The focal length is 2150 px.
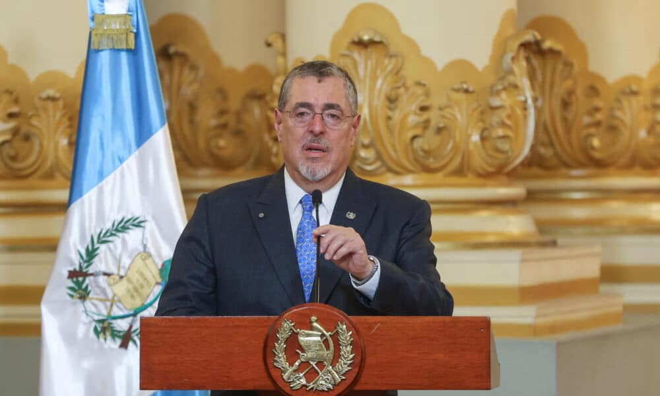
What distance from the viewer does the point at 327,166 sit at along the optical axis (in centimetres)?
627

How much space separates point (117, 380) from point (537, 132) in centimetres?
497

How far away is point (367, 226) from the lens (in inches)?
247

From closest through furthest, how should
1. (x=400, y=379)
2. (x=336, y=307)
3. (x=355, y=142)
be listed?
(x=400, y=379) → (x=336, y=307) → (x=355, y=142)

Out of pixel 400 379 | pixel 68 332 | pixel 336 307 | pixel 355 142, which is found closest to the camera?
pixel 400 379

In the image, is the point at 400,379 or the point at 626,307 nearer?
the point at 400,379

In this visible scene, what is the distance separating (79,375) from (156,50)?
125 inches

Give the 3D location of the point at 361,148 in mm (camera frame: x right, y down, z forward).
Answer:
(151, -237, 10352)

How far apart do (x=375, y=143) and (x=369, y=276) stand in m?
4.79

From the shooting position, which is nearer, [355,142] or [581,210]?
[355,142]

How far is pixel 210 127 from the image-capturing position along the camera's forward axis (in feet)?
38.1

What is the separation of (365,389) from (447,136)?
541 cm

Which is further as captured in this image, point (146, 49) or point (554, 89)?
point (554, 89)

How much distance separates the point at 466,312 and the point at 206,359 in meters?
4.83

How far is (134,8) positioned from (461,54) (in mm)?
2230

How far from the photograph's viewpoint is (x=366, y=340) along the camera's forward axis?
498cm

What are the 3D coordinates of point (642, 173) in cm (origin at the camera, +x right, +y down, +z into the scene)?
(191, -15, 1312)

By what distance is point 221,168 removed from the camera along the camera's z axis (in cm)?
1180

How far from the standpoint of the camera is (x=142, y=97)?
8805 millimetres

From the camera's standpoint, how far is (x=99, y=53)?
877 centimetres

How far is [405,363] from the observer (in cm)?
498

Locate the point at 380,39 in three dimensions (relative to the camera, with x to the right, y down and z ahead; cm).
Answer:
(24, -75, 1020)

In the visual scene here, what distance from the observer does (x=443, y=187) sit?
34.1 ft
